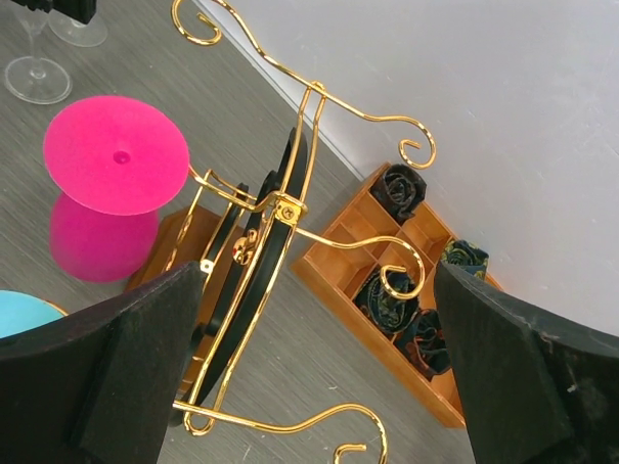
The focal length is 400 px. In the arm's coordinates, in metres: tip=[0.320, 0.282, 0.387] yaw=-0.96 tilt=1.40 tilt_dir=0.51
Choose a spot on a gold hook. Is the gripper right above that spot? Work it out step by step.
Gold hook: at (383, 274)
Going straight down, the gripper lands at: (225, 330)
Error right in the image ≈ 0.256 m
Error up in the image ≈ 0.142 m
Image right, in the arm's axes = (cos(yaw), sin(yaw)) = (cos(-0.96), sin(-0.96)) = (0.574, -0.819)
Image up, in the arm's axes = (-sin(yaw), cos(yaw)) = (0.819, 0.574)
Move = error right × image right + error up × image up = 0.256 × (0.574, -0.819) + 0.142 × (0.819, 0.574) = (0.263, -0.128) m
New position = tip + move = (0.320, 0.282) + (0.263, -0.128) = (0.583, 0.154) m
Distance to move = √(0.263² + (-0.128)²) = 0.292 m
Lined up (within 0.02 m)? 0.292 ≥ 0.02, so no
